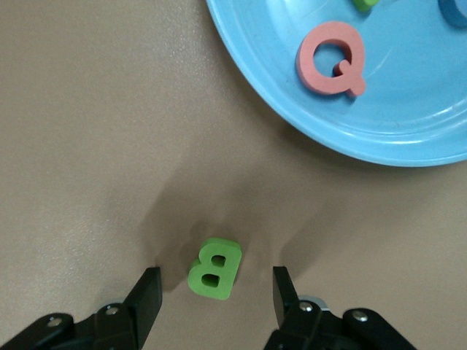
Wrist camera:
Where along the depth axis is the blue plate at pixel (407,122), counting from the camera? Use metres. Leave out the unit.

0.145

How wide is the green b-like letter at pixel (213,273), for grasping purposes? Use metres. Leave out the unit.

0.023

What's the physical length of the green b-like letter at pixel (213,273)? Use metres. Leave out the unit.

0.033

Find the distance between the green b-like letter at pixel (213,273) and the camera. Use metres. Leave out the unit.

0.150

